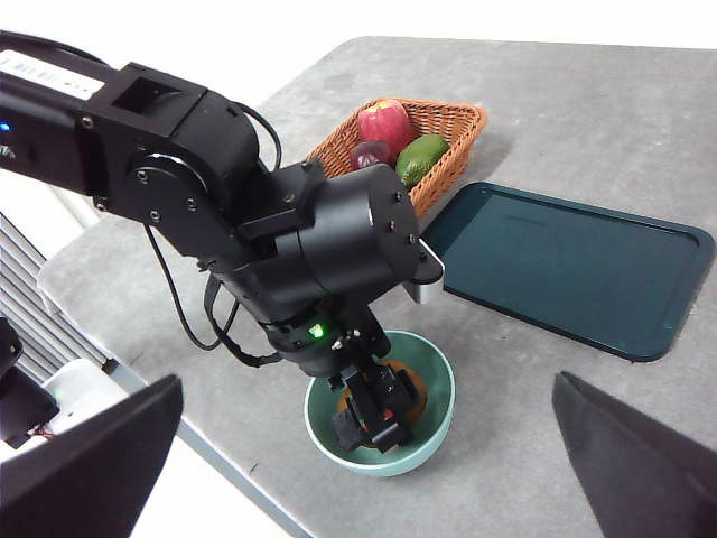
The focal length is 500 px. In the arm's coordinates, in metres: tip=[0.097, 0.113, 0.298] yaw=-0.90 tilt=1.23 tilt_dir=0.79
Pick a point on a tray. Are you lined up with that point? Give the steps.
Tray: at (571, 269)
Going straight down, the gripper lands: below the image
Gap right in the image ≈ 0.121 m
Gap up in the image ≈ 0.292 m
Image right, in the arm's axes = (cos(yaw), sin(yaw)) = (cos(-0.90), sin(-0.90)) = (0.622, -0.783)
Image up, in the arm's axes = (-sin(yaw), cos(yaw)) = (0.783, 0.622)
Move = gap right * image right + gap up * image up = 0.121 * (0.622, -0.783) + 0.292 * (0.783, 0.622) = (0.304, 0.087) m
New position = tip + move = (0.097, 0.113) + (0.304, 0.087) = (0.401, 0.200) m
Length of the move = sqrt(0.304^2 + 0.087^2) = 0.316 m
Lined up (within 0.02 m)? 0.316 >= 0.02, so no
